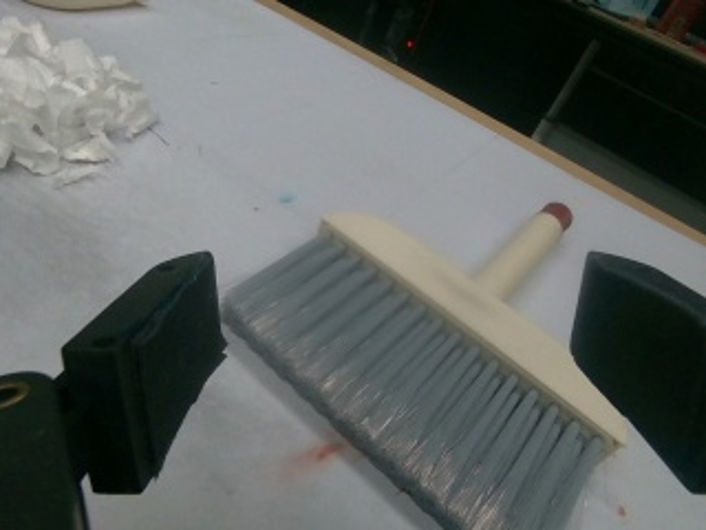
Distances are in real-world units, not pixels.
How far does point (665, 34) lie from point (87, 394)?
1.351 m

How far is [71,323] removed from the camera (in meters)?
0.174

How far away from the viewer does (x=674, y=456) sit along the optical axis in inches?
2.94

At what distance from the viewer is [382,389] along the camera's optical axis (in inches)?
7.18

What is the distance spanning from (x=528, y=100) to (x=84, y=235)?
5.425ft

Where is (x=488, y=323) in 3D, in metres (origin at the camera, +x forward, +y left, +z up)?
(0.210, -0.060, -0.026)

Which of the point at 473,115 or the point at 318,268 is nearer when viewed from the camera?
the point at 318,268

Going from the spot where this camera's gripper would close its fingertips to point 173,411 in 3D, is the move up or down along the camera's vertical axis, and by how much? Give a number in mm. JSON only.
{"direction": "down", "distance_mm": 17}

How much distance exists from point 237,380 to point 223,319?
29 millimetres

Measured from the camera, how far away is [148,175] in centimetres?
25.1

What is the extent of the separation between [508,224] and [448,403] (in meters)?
0.184

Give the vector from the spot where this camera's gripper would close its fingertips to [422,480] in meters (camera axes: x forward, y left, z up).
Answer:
(0.049, -0.013, -0.066)

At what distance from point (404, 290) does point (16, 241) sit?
0.533 feet

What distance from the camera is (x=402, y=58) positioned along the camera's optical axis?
6.271ft

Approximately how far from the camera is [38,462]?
51 millimetres

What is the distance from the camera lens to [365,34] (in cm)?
173.7

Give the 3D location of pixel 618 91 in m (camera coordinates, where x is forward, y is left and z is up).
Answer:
(1.418, -0.798, 0.520)

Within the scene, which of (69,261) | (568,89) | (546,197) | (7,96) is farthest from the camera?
(568,89)

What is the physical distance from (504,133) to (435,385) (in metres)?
0.406

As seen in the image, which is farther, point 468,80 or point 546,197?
point 468,80

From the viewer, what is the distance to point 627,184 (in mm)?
1525

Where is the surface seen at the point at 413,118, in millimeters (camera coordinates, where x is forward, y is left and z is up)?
(423, -54, 130)

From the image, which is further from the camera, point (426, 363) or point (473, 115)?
point (473, 115)

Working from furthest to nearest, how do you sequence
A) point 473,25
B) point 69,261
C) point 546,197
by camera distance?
point 473,25 > point 546,197 > point 69,261

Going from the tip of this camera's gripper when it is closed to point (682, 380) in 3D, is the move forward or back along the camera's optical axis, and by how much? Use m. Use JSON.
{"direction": "back", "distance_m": 0.039}

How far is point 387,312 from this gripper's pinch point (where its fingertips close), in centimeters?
9.8

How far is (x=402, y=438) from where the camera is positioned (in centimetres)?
17.0
